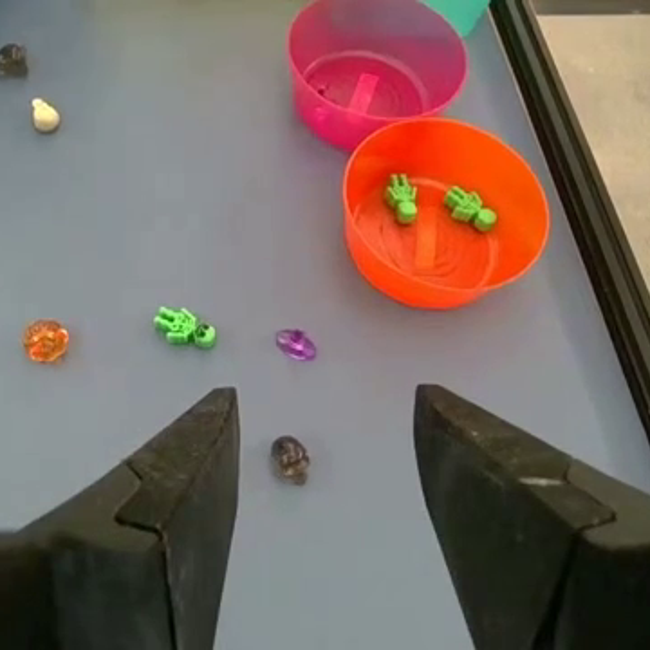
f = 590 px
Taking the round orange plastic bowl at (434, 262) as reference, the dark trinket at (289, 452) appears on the left side in the photo.
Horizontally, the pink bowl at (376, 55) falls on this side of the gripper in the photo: right
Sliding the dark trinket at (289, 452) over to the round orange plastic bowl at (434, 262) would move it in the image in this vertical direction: up.
